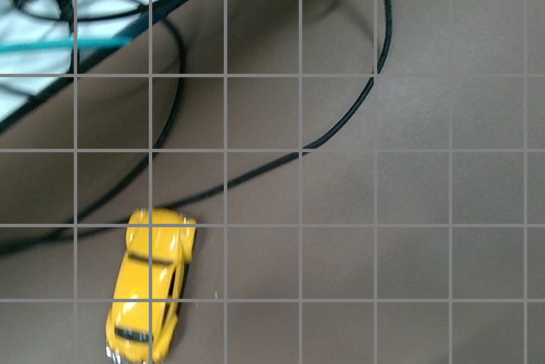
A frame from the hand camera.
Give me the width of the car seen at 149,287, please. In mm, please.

46 millimetres.

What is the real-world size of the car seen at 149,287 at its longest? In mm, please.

110 millimetres.

